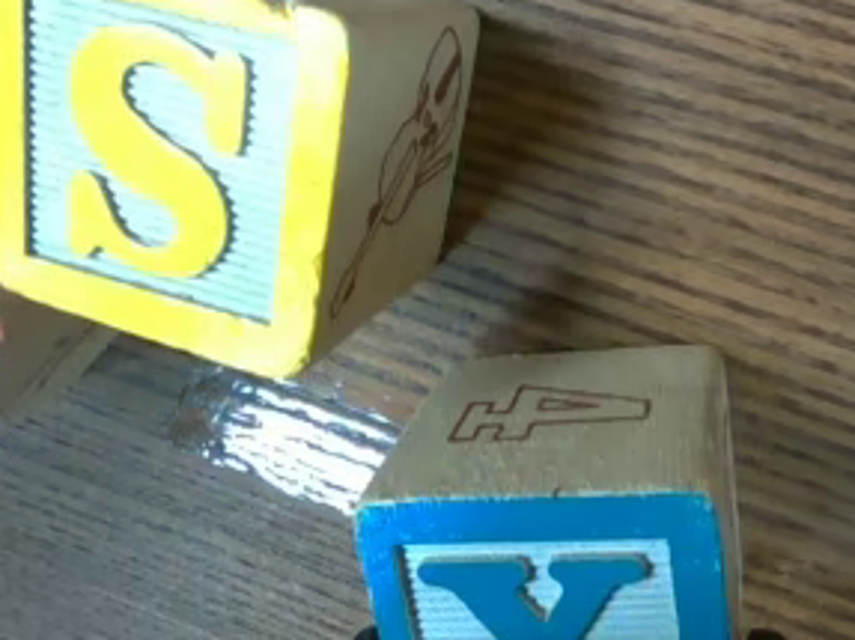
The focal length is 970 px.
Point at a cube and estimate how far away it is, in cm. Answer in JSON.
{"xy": [546, 513], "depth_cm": 7.6}
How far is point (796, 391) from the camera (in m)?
0.100
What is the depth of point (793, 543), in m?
0.106
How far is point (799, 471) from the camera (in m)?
0.103
